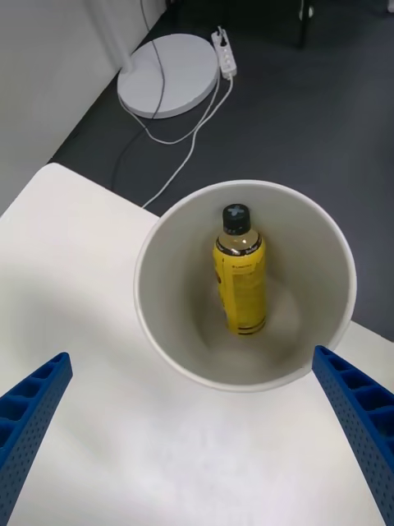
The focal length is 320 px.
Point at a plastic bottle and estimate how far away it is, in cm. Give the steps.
Location: (237, 280)
Opposite edges: (215, 269), (265, 269)
Apparent span = 265 − 215 = 50 px
Actual span ≈ 6.1 cm
Distance from the camera = focal length × actual span / apparent span = 320 × 6.1 / 50 = 39.0 cm
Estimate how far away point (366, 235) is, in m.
1.227
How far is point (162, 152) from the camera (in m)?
1.595
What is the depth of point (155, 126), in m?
1.668
